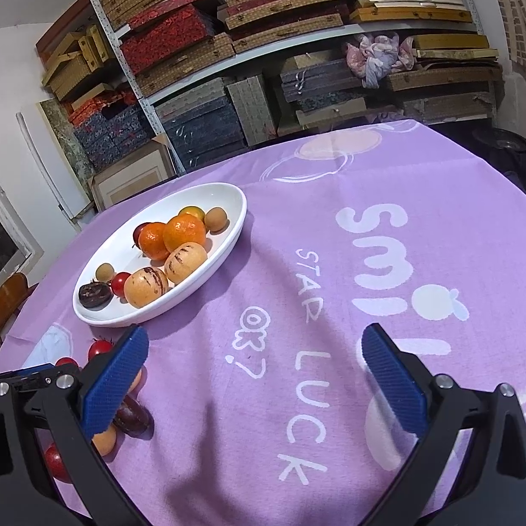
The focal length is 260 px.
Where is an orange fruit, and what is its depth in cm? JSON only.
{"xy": [184, 228], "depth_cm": 26.4}
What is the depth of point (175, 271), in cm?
22.4
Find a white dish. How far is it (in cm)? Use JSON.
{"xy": [118, 251], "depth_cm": 36.9}
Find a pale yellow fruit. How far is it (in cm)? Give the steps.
Pixel: (188, 256)
Opposite edges: (166, 276), (201, 245)
Size in pixels = sqrt((201 - 166)^2 + (276 - 245)^2) = 47 px
Actual size ≈ 4.3 cm
Depth = focal length * actual size / size in pixels = 260 * 4.3 / 47 = 23.8 cm
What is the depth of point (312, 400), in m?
0.136
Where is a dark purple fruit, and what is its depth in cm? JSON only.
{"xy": [132, 419], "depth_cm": 13.5}
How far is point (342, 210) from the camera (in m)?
0.267
